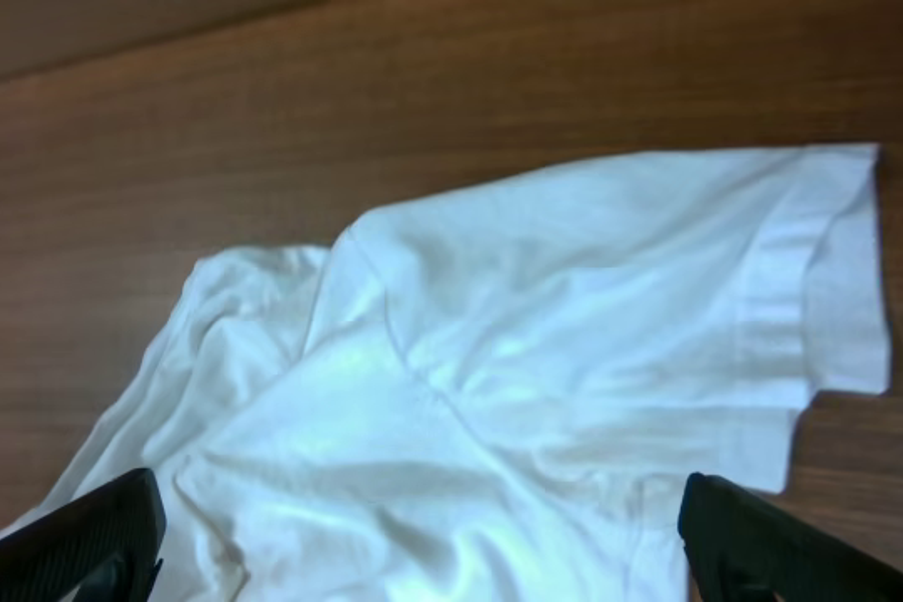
### whats the distance to the white shirt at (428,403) from the gripper fingers
(Unit: inches)
5.9 inches

